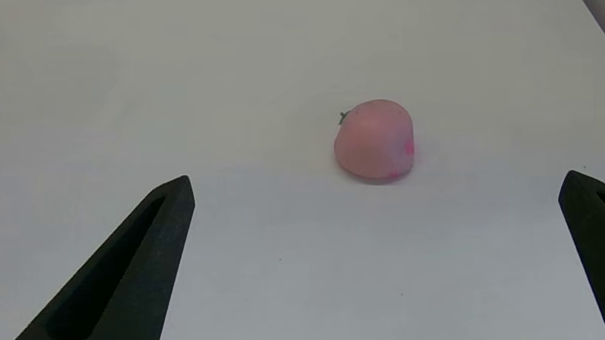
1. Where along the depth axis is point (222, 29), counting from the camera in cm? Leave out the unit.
55.0
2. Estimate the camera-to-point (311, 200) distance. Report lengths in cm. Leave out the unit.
34.9
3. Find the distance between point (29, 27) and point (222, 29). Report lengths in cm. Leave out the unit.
22.7
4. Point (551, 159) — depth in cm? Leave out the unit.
36.1
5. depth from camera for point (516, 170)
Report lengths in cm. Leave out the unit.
35.5
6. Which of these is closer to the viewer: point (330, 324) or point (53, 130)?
point (330, 324)
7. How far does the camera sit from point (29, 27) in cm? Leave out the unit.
58.3
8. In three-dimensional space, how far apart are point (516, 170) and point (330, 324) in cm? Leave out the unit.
18.8
